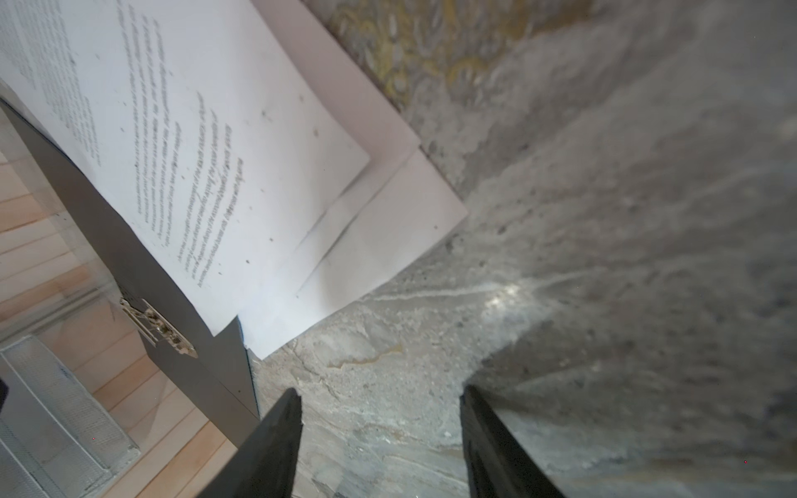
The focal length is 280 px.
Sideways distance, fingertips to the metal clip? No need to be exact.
Left by 296mm
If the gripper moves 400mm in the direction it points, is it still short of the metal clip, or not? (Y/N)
N
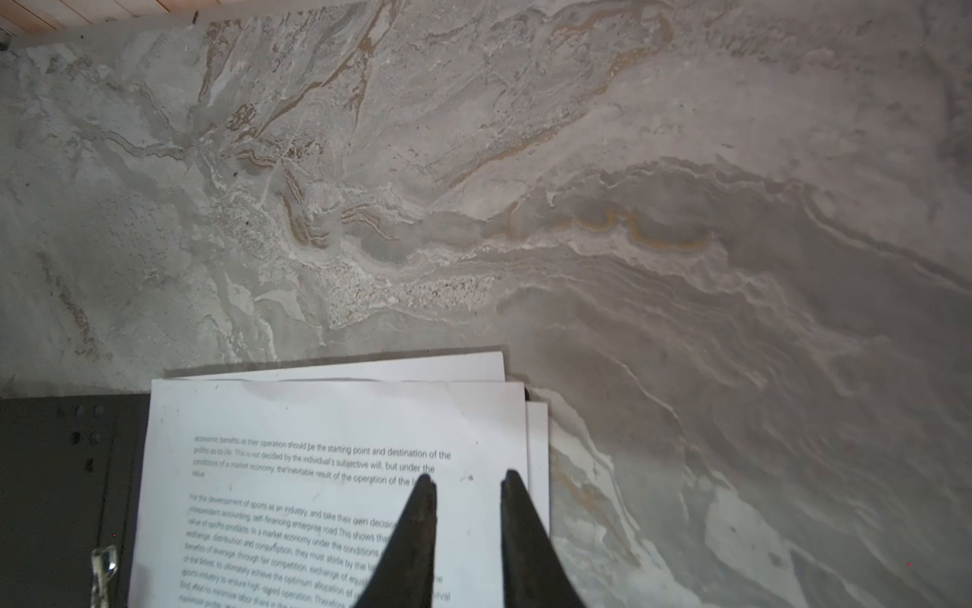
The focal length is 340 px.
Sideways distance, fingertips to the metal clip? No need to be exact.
Left by 207mm
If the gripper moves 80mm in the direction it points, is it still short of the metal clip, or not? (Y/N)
N
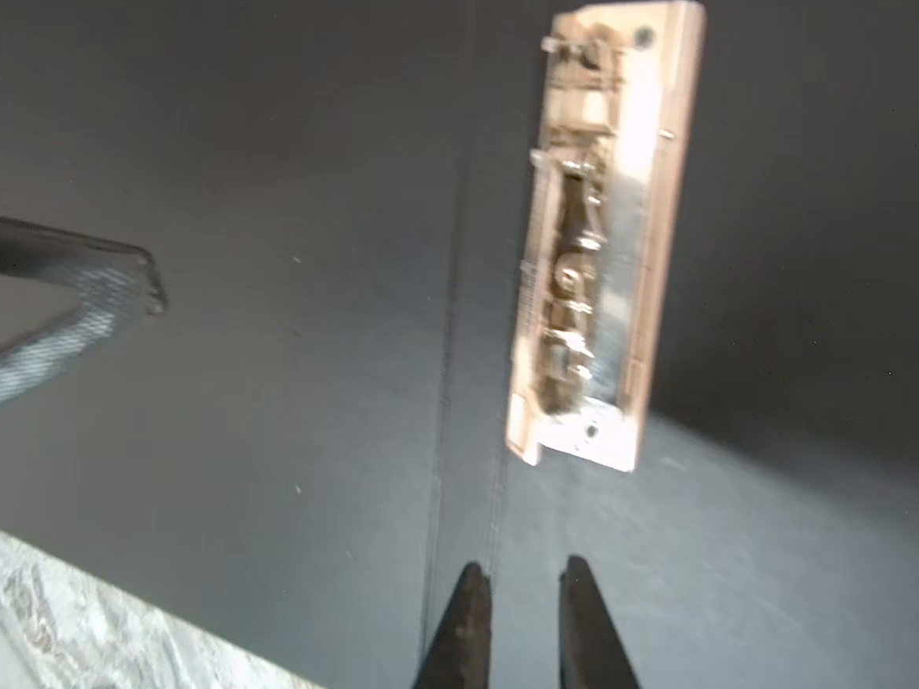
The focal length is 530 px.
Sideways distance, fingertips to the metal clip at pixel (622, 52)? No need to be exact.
Right by 25mm
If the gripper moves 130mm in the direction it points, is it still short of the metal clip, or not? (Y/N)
N
